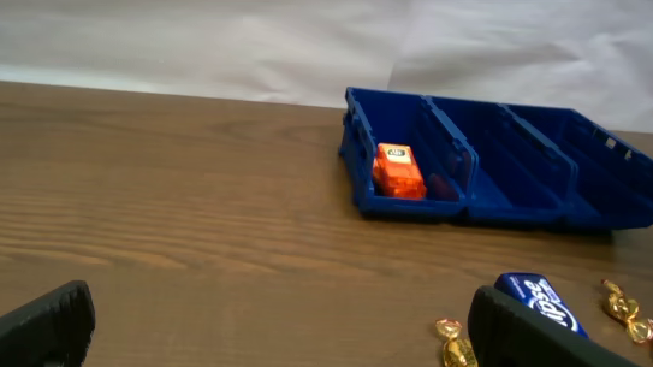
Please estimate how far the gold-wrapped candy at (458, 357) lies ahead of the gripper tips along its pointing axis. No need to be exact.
Approx. 4 inches.
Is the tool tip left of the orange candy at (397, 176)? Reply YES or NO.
YES.
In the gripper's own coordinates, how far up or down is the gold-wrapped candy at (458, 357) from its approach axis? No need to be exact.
Down 6 inches.
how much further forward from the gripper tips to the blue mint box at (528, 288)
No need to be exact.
Approx. 7 inches.
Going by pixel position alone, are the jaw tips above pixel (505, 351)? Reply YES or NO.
YES.
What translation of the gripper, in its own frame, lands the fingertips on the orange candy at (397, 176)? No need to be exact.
Right 4 inches; down 4 inches; forward 11 inches.
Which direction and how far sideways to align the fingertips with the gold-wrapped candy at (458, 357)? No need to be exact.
Right 5 inches.
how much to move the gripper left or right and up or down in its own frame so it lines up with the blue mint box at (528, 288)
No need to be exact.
Right 7 inches; down 6 inches.
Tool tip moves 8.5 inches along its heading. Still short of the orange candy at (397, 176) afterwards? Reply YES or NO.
YES.
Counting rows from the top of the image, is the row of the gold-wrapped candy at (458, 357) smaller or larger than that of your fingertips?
Larger.
